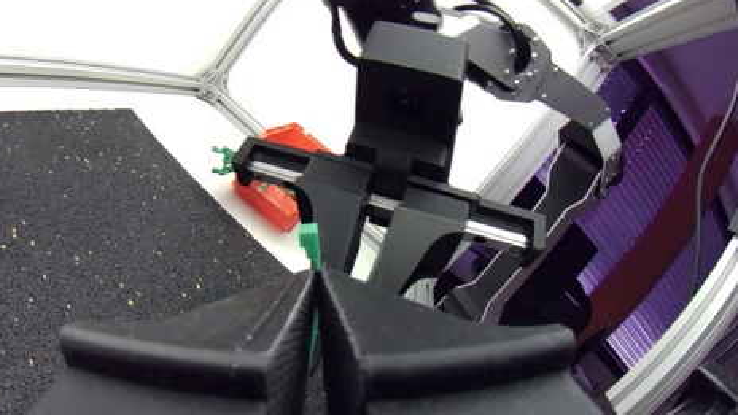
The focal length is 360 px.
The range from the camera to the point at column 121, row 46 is 20 in.
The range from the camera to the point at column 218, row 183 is 23 in.
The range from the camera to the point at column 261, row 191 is 22 in.
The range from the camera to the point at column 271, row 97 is 34 in.
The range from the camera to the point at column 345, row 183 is 6 in.
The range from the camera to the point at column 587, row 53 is 27 in.
